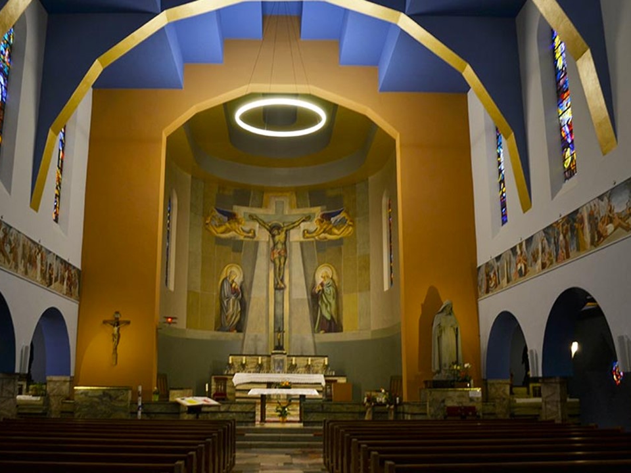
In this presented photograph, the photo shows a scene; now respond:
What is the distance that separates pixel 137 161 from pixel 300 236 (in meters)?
8.36

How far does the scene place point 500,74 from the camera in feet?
45.9

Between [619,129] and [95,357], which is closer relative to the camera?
[619,129]

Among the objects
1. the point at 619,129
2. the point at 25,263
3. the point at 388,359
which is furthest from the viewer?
the point at 388,359

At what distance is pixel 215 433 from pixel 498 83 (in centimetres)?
937

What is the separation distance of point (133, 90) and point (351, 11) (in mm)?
5768

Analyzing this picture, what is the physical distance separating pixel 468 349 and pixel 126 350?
25.9 ft

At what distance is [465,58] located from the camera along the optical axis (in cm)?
1409

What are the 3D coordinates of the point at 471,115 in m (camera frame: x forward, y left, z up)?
(16.93, -3.84, 2.98)

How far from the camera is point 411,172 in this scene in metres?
16.9

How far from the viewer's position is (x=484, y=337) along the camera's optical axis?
1567cm

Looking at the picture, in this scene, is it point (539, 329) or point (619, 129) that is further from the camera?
point (539, 329)

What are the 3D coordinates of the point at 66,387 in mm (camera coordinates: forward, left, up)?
(14916, 5525, -3365)

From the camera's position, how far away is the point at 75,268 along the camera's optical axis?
50.5 ft

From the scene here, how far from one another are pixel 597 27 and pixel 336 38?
8.05 meters

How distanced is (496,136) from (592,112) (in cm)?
552

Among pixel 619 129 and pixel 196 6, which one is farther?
pixel 196 6

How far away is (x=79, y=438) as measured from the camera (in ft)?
23.8

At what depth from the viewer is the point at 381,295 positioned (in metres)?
21.3

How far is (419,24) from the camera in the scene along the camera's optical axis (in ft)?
45.8

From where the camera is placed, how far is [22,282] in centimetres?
1216

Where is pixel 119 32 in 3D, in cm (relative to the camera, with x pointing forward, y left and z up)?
(1364, 397, 413)

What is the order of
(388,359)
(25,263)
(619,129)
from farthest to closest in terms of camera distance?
(388,359) > (25,263) > (619,129)
